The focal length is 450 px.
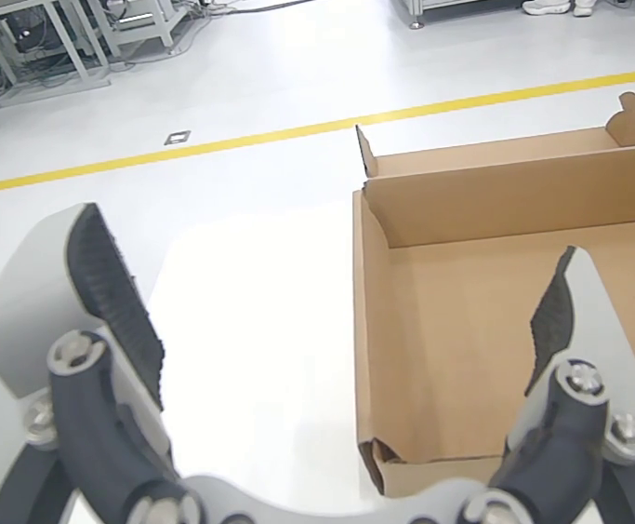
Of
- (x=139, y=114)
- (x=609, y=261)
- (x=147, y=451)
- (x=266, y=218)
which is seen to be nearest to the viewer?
(x=147, y=451)

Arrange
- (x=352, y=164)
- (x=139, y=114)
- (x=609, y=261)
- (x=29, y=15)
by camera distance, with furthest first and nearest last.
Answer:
(x=29, y=15) → (x=139, y=114) → (x=352, y=164) → (x=609, y=261)

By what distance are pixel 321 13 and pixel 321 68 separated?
1.027 metres

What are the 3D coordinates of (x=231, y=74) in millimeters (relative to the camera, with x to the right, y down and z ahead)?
(-555, -1195, 2764)

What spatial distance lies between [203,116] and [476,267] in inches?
91.95

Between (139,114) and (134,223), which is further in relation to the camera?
(139,114)

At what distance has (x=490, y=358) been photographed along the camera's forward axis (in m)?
0.303

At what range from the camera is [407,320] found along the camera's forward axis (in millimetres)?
340

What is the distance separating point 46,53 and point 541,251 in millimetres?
4334

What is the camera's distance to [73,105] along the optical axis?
2935mm

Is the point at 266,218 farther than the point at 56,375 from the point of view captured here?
Yes

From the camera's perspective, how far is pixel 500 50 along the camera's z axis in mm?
2314

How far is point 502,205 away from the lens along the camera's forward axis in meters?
0.371

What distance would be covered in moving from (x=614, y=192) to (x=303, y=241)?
27.6 centimetres

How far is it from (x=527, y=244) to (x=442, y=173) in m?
0.095

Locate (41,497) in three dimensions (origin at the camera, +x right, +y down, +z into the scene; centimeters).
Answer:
(-4.7, 4.0, 7.7)

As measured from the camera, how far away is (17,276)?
8.8 centimetres

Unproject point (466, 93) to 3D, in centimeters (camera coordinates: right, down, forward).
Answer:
(72.5, -81.8, 208.1)

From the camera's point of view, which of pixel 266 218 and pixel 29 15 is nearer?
pixel 266 218

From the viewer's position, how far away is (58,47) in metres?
3.490

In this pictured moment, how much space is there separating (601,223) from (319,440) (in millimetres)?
293

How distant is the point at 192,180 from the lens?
1998 mm

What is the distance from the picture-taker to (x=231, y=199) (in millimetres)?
1839
